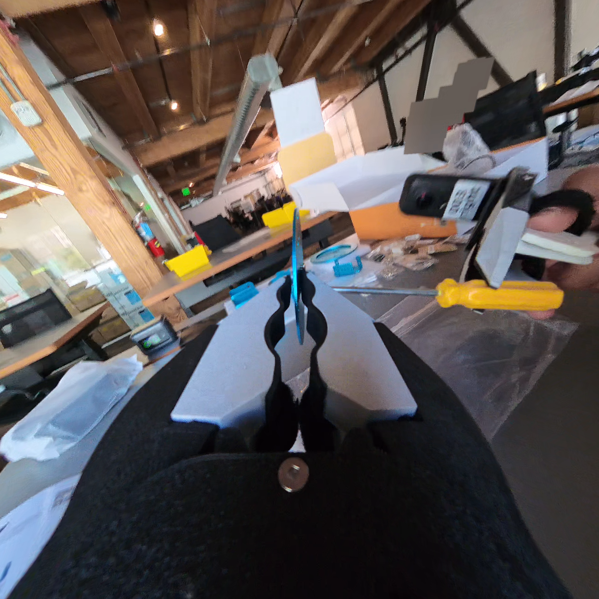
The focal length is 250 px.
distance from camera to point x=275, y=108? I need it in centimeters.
About 114.9 cm.
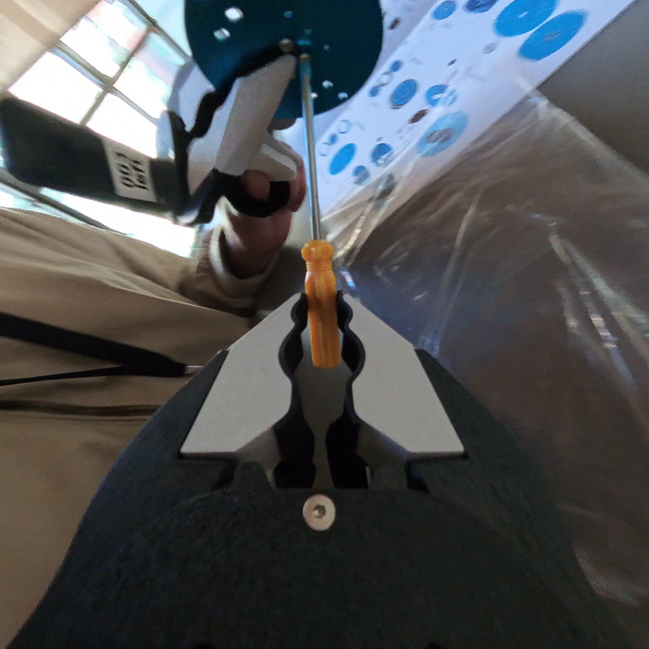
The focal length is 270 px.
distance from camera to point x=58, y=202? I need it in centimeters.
About 150.7 cm.
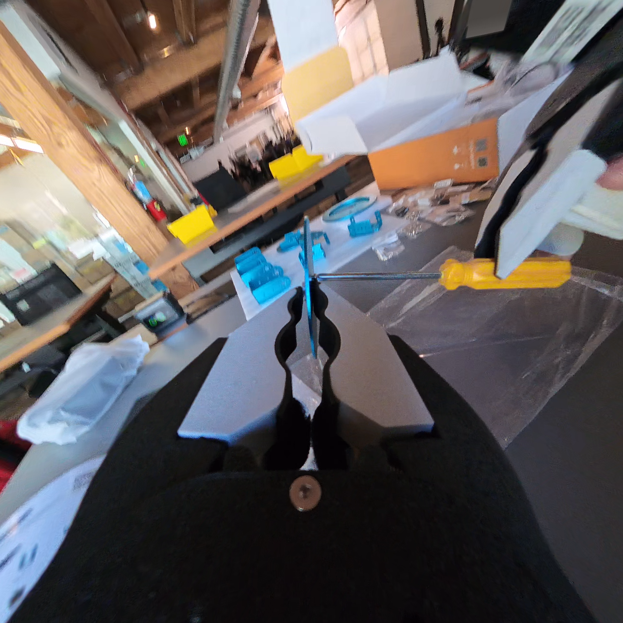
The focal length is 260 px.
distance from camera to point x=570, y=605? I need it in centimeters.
About 4.1 cm.
